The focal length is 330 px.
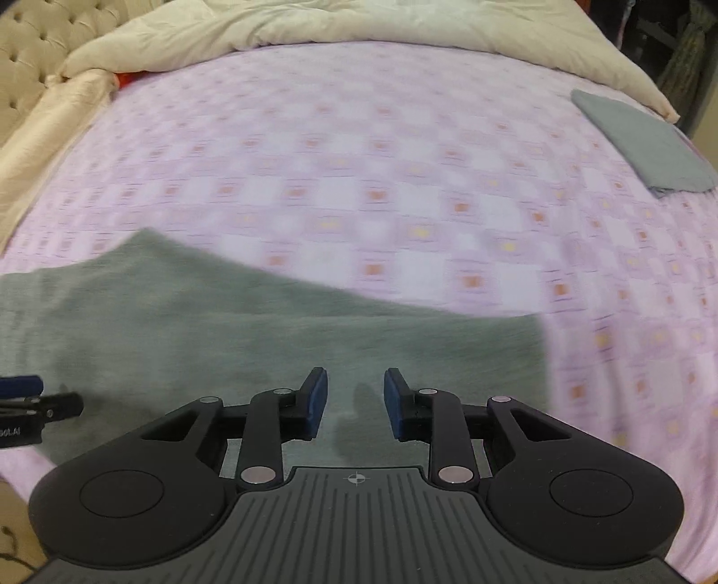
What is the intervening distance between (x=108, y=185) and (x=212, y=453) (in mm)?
494

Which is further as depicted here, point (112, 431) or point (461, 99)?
point (461, 99)

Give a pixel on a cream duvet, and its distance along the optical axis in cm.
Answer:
(359,32), 51.3 cm

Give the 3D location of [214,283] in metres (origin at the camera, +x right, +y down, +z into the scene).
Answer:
(-0.117, -0.018, 0.266)

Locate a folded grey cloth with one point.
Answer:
(641, 139)

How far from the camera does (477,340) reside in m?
0.24

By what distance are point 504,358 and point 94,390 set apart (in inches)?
14.14

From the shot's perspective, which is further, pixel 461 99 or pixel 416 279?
pixel 461 99

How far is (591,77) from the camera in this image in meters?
0.45

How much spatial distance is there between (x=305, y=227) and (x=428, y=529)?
28.5 centimetres

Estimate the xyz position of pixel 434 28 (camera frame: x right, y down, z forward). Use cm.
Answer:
(15.9, -54.3, 47.8)

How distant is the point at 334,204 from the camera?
31.3 cm

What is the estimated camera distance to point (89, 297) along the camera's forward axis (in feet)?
0.91

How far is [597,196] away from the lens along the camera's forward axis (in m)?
0.30

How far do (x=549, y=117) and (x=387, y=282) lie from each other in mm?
381

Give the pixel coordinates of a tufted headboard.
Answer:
(27, 45)

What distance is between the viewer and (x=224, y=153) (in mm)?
371

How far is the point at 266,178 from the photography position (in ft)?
1.11

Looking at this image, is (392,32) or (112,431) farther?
(392,32)

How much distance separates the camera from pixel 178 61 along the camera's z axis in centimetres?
58.3
